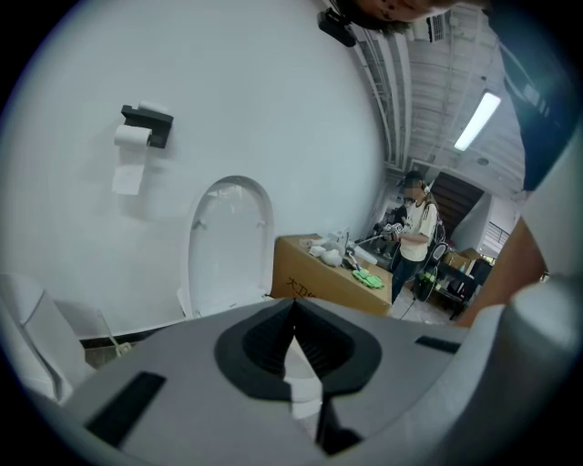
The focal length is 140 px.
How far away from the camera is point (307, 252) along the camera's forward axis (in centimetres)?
85.4

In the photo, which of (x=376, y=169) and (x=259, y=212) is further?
(x=376, y=169)

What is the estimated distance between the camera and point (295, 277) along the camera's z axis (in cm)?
85.3

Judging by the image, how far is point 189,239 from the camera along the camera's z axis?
31.6 centimetres

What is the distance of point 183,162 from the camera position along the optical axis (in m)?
0.399

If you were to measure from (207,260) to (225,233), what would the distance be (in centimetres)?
11.1

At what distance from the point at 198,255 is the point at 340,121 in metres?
1.359

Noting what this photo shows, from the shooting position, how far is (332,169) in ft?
3.783

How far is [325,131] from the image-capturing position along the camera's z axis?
0.878 metres

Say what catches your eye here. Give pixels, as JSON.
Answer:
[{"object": "person", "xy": [418, 227]}, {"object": "paper roll holder", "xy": [146, 123]}]

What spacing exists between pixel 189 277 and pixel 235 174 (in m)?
0.353

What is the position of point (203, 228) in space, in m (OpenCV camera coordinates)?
(-0.267, -0.009, 0.380)

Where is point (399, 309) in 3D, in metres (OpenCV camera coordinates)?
(1.562, 1.129, 1.524)

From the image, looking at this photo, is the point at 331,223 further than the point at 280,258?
Yes

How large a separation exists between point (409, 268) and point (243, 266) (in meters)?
1.369

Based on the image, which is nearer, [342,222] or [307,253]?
[307,253]

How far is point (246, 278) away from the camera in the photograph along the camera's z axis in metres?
0.568

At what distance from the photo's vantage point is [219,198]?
405 millimetres
